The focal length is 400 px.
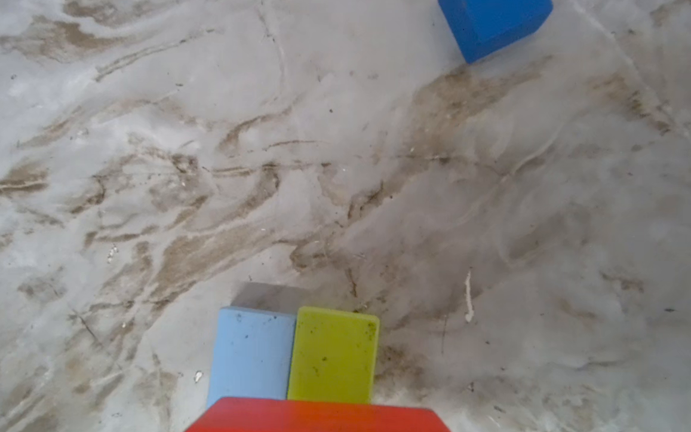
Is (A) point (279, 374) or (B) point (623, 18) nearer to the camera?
(A) point (279, 374)

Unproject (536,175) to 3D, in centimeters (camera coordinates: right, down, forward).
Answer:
(7.4, -1.4, 16.5)

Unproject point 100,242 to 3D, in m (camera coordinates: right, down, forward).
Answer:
(-0.102, 0.011, 0.160)

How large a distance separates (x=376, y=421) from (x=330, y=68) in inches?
5.10

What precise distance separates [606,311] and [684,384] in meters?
0.037

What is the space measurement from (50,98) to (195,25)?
0.069 metres

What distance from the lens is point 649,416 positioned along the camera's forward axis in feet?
0.498

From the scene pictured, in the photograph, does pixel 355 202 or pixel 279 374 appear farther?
pixel 355 202

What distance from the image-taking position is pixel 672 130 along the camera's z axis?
0.548ft

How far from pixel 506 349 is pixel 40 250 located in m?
0.193

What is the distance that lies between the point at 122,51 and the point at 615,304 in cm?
22.1

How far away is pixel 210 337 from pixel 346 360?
57 millimetres

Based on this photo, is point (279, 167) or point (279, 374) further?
point (279, 167)

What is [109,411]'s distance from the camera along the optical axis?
15.1 centimetres

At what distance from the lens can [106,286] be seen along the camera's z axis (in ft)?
0.518

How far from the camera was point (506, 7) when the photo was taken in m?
0.158

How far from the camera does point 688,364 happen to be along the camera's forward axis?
0.154 metres

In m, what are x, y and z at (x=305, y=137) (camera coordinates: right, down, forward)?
(-0.017, -0.029, 0.167)

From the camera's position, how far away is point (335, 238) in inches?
6.32

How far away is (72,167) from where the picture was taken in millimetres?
165

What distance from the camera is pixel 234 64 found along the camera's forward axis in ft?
0.561
